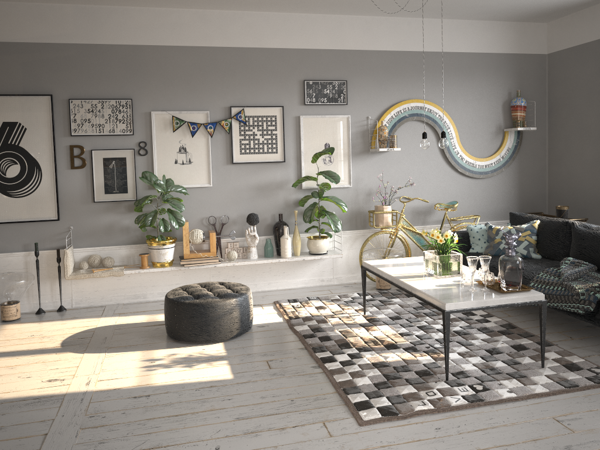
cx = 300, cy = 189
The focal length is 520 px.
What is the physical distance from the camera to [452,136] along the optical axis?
6.09m

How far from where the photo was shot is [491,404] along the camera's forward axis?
293cm

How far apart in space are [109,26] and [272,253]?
2.83 meters

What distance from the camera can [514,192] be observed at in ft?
20.9

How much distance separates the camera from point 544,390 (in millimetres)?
3057

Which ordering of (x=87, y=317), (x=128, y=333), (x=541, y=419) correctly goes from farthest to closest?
(x=87, y=317)
(x=128, y=333)
(x=541, y=419)

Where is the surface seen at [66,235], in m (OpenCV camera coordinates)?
(-2.33, 0.46, 5.17)

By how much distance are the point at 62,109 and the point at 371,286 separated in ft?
12.1

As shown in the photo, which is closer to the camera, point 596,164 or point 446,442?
point 446,442

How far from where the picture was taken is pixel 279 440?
8.65ft

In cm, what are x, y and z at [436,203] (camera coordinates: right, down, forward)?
(162, 16, 613)

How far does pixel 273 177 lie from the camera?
564 cm

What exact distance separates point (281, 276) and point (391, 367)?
2.43 m

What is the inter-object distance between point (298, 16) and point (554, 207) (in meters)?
3.85

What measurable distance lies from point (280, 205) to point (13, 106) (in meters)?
2.81

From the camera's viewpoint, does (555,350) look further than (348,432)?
Yes

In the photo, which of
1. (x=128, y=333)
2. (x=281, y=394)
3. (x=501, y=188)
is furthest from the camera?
(x=501, y=188)

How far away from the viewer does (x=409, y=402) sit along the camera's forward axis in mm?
2947

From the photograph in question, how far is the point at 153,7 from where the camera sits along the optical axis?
526 centimetres

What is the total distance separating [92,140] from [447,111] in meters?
3.94

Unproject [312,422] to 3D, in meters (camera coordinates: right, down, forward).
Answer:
(0.07, 1.26, 2.81)

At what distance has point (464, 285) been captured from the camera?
11.9 ft
